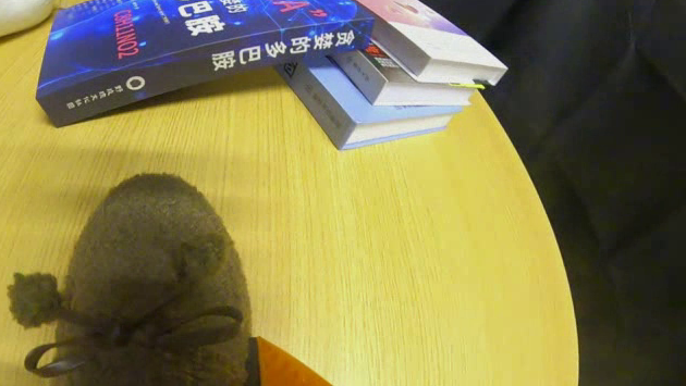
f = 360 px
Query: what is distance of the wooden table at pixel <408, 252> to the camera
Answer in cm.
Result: 25.3
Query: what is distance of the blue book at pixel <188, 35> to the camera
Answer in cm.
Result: 21.8
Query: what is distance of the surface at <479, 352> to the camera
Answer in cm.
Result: 22.6
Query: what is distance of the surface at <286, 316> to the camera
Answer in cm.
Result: 19.0
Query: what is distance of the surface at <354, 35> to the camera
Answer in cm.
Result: 26.7
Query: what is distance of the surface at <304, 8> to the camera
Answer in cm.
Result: 25.5
